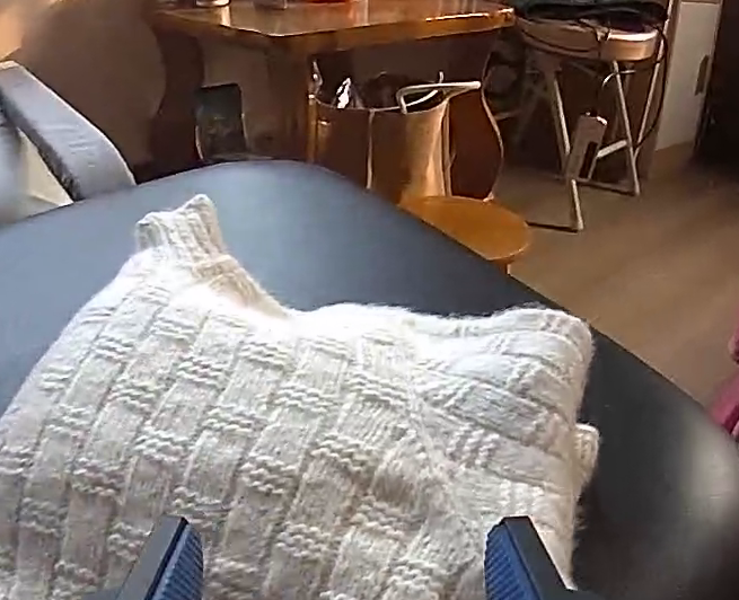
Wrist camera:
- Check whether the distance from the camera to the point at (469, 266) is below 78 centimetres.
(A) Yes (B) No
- A
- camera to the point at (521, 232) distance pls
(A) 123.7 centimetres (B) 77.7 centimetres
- A
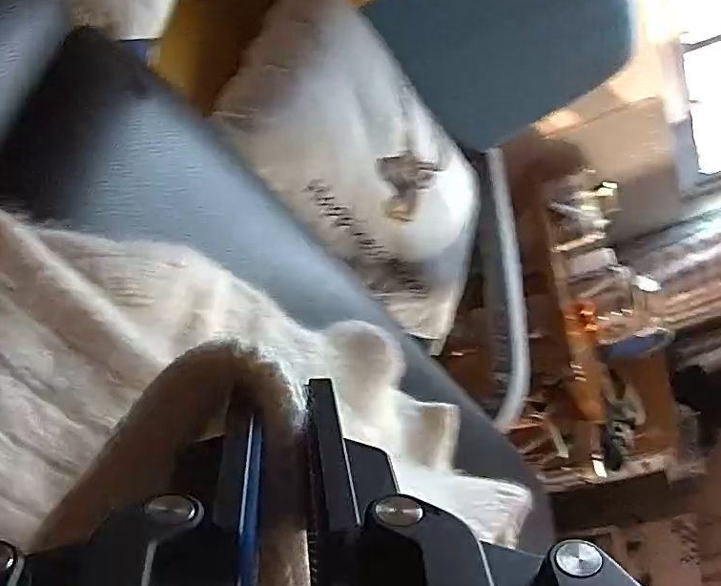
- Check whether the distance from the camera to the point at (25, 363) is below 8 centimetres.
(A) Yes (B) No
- B
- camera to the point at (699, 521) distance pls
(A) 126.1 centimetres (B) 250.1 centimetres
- B
